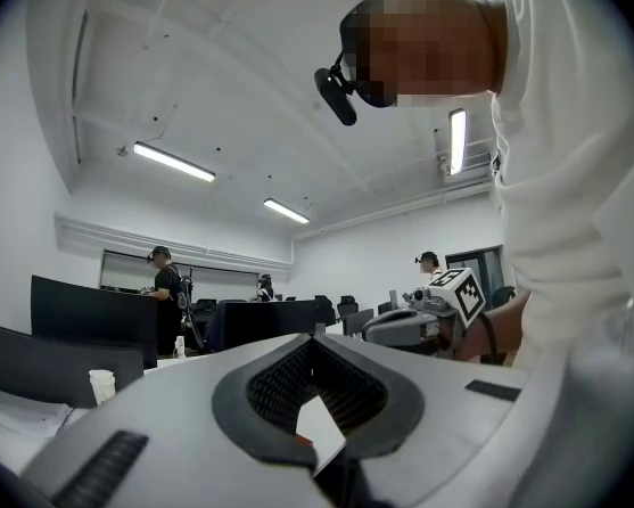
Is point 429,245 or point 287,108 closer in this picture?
point 287,108

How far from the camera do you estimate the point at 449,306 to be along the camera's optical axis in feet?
0.71

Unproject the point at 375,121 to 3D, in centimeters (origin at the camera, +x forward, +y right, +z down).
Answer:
(206.2, 87.1, -193.3)

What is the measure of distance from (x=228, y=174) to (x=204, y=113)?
130.9 cm

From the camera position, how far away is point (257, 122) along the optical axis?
1.95 metres

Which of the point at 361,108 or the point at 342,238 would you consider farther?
the point at 342,238

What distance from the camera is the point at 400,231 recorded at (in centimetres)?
344.9

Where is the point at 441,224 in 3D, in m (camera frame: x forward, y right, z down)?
(3.002, 2.482, -0.557)

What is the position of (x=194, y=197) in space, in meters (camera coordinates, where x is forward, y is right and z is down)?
(3.086, -2.642, -1.201)

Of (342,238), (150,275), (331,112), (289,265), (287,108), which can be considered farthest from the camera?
(289,265)

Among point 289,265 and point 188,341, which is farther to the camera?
point 289,265

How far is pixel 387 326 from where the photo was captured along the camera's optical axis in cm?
22.4

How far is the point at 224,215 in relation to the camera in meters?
3.61

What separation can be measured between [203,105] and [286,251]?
3912mm

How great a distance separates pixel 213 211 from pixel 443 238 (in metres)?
4.87

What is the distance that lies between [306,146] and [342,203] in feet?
6.21

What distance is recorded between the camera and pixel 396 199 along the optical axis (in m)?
3.52

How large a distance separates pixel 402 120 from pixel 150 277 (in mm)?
5172

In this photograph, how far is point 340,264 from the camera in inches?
159.95

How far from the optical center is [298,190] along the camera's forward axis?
3620 mm

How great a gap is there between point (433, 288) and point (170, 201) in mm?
4104

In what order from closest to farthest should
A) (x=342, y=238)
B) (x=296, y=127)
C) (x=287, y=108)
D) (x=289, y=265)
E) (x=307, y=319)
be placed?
(x=307, y=319), (x=287, y=108), (x=296, y=127), (x=342, y=238), (x=289, y=265)

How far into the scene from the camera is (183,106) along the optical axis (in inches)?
56.41
